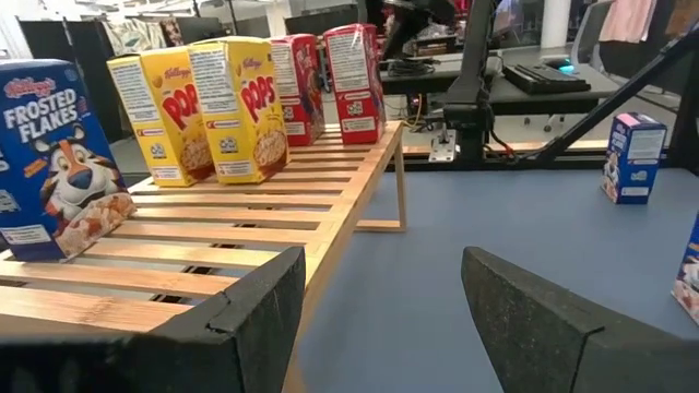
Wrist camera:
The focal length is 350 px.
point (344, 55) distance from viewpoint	0.360 m
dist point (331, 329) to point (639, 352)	0.364 m
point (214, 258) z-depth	0.218 m
